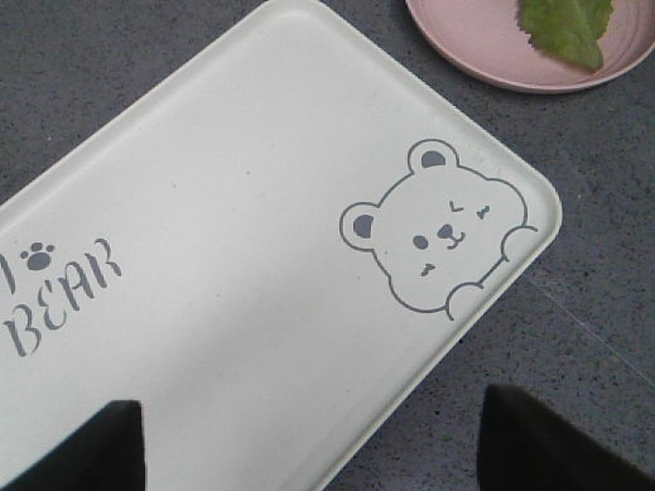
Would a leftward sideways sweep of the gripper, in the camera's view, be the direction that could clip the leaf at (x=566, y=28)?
No
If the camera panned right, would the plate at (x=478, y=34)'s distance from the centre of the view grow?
No
